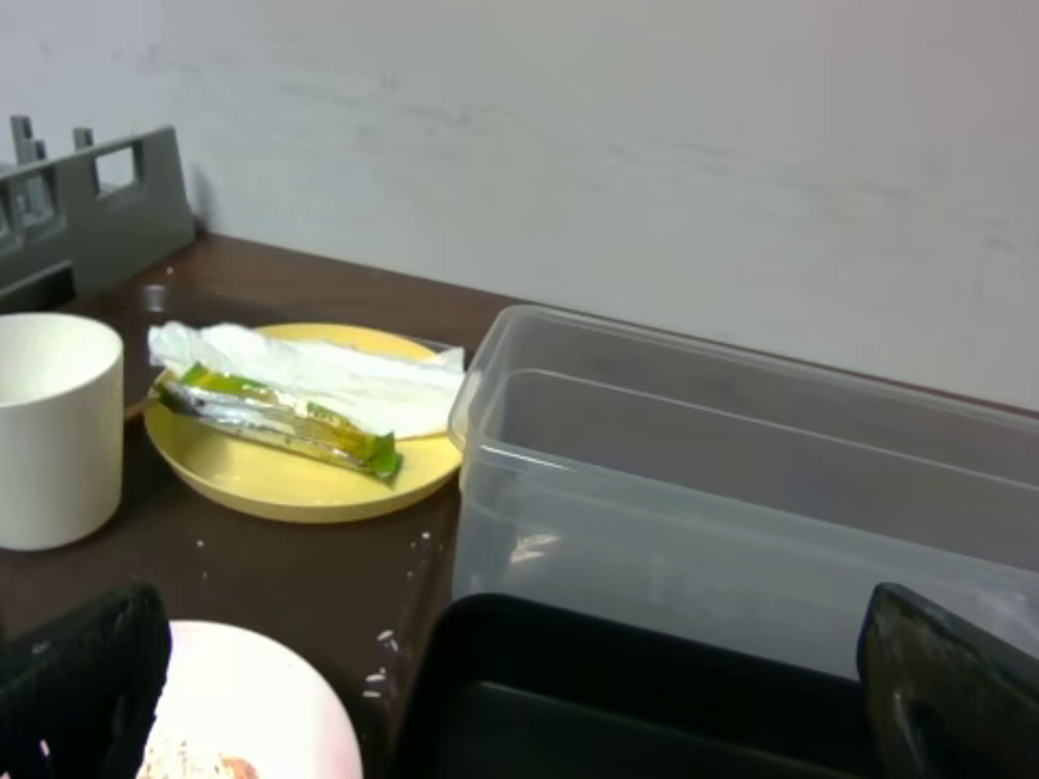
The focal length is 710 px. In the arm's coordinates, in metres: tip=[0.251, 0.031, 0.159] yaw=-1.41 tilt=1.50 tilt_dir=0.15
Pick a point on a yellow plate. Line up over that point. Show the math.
Yellow plate: pixel (267, 483)
Where the gripper would land: below the picture
Offset right in the picture: about -0.108 m
Offset up in the picture: about 0.224 m
Picture right, in the arm's axes = (cos(yaw), sin(yaw)) = (cos(-1.41), sin(-1.41)) = (0.160, -0.987)
Picture up, in the arm's axes = (-sin(yaw), cos(yaw)) = (0.987, 0.160)
Move = offset right * picture right + offset up * picture up = -0.108 * (0.160, -0.987) + 0.224 * (0.987, 0.160) = (0.204, 0.142) m
Target = tip + move = (0.251, 0.031) + (0.204, 0.142) = (0.455, 0.173) m
Distance to move = sqrt(0.204^2 + 0.142^2) = 0.249 m
Lined up before the move (within 0.02 m)? 0.249 >= 0.02, so no
